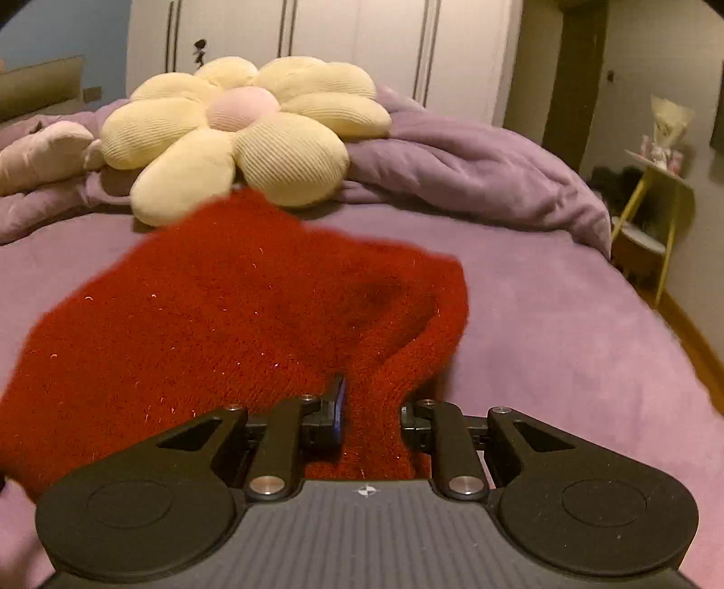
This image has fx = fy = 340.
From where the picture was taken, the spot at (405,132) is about 508 mm away.
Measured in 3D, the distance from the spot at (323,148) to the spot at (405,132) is 175 mm.
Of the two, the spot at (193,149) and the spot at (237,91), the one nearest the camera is the spot at (193,149).
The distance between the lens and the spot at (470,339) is 264 mm.
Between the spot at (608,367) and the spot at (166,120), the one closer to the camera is the spot at (608,367).
